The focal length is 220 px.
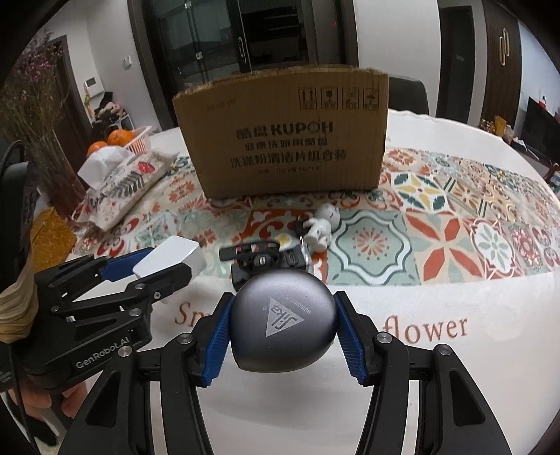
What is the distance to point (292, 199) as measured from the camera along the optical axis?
0.868 ft

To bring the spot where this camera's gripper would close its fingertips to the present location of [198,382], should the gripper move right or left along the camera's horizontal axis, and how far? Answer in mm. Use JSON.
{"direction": "left", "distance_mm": 31}

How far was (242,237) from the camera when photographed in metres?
0.234

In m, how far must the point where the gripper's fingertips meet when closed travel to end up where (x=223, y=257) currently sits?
0.058

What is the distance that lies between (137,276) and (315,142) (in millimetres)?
208

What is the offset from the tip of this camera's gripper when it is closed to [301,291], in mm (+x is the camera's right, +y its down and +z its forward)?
(7, -13, -32)

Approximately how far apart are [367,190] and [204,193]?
21.6 cm

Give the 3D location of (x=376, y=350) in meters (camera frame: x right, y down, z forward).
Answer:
(0.035, 0.042, 0.069)

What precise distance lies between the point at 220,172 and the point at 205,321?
0.665 ft

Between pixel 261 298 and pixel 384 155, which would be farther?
pixel 384 155

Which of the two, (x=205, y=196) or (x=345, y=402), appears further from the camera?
(x=205, y=196)

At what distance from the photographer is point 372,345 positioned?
0.070m

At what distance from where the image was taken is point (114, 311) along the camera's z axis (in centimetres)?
8.6

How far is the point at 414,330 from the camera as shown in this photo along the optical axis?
5.59 inches

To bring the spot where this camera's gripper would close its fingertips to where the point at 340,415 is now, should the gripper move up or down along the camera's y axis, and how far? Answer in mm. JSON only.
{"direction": "down", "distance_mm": 87}

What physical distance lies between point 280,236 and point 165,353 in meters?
0.176

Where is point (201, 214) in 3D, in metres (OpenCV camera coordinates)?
(-0.108, -0.035, 0.271)

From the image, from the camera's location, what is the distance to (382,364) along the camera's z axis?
62mm

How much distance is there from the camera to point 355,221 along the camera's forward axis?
8.98 inches

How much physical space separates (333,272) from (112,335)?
0.174 meters

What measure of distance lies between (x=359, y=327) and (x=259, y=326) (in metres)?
0.043

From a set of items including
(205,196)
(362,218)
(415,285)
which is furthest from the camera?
(205,196)

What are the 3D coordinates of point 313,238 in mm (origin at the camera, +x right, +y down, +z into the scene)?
(28, -3, 193)

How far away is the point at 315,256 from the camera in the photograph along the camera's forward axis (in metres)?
0.205

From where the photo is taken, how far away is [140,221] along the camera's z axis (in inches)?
11.31

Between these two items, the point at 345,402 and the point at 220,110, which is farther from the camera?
the point at 220,110

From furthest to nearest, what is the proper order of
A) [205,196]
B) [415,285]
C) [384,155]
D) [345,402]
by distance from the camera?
[384,155] → [205,196] → [415,285] → [345,402]
